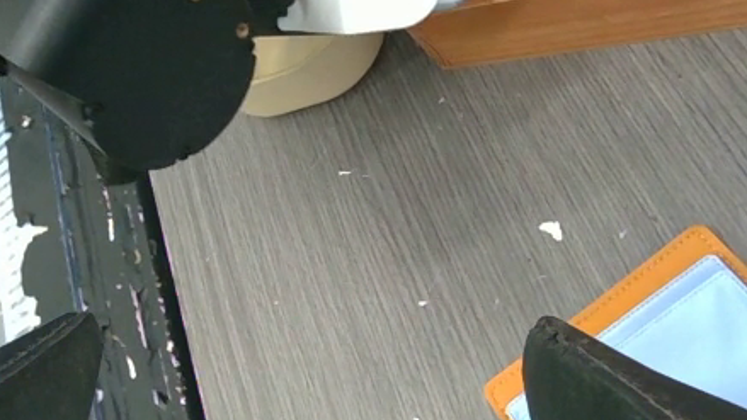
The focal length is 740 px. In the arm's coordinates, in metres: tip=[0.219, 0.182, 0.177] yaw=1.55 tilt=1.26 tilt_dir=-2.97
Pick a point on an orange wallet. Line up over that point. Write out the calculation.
Orange wallet: pixel (696, 244)
Spot straight below the gripper: (522, 410)
Offset right in the picture ~ 0.071 m
Offset up in the picture ~ 0.054 m
Picture right, in the arm's axes = (cos(yaw), sin(yaw)) = (cos(1.55), sin(1.55)) = (0.021, 1.000)
Picture up, in the arm's axes = (-sin(yaw), cos(yaw)) = (-1.000, 0.021)
Move = offset right * picture right + offset up * picture up = 0.071 * (0.021, 1.000) + 0.054 * (-1.000, 0.021) = (-0.053, 0.072) m
New position = tip + move = (0.219, 0.182) + (-0.053, 0.072) = (0.166, 0.254) m
Length of the move = sqrt((-0.053)**2 + 0.072**2) = 0.089 m
Lined up before the move (within 0.02 m)? 0.089 >= 0.02, so no
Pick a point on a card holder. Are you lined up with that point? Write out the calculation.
Card holder: pixel (691, 315)
Spot straight below the gripper: (522, 410)
Offset right in the picture ~ 0.065 m
Offset up in the picture ~ 0.028 m
Picture right, in the arm's axes = (cos(yaw), sin(yaw)) = (cos(1.55), sin(1.55)) = (0.021, 1.000)
Picture up, in the arm's axes = (-sin(yaw), cos(yaw)) = (-1.000, 0.021)
Move = offset right * picture right + offset up * picture up = 0.065 * (0.021, 1.000) + 0.028 * (-1.000, 0.021) = (-0.027, 0.066) m
New position = tip + move = (0.219, 0.182) + (-0.027, 0.066) = (0.192, 0.248) m
Length of the move = sqrt((-0.027)**2 + 0.066**2) = 0.071 m
Lined up (within 0.02 m)? 0.071 >= 0.02, so no
